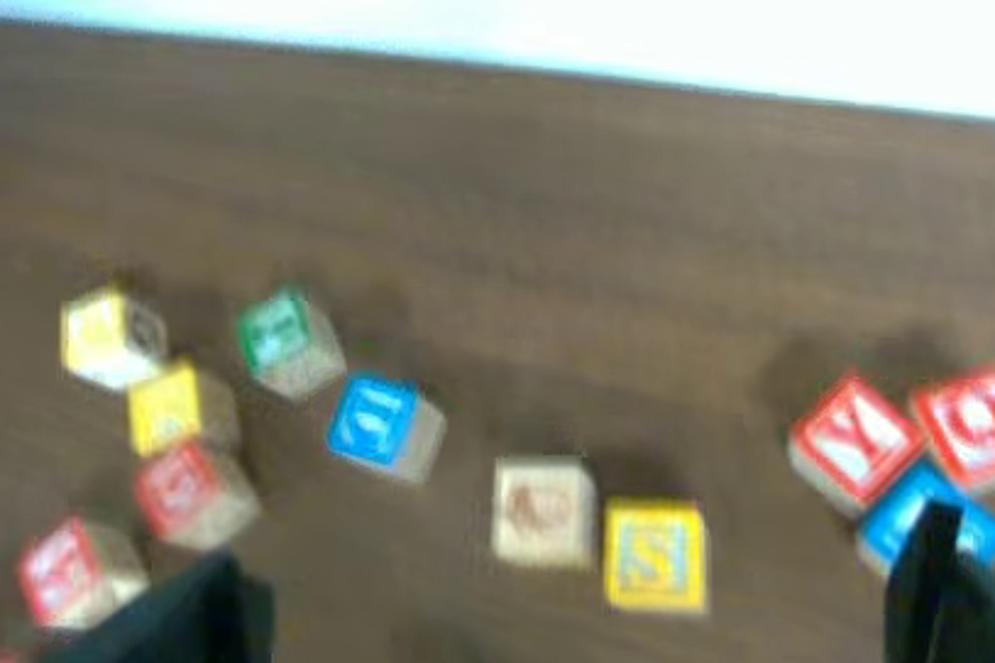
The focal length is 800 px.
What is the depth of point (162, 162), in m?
0.441
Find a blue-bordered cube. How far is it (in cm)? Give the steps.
Pixel: (387, 429)
Edge pixels: (339, 409), (439, 442)
Apparent size = √((439 − 339)² + (442 − 409)²) = 105 px
Actual size ≈ 4.2 cm
Distance = focal length × actual size ÷ apparent size = 800 × 4.2 ÷ 105 = 32.0 cm
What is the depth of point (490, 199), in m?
0.373
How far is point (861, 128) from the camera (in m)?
0.337
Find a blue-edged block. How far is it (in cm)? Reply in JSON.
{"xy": [876, 541], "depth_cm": 24.5}
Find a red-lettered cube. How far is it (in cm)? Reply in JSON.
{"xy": [854, 444], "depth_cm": 25.8}
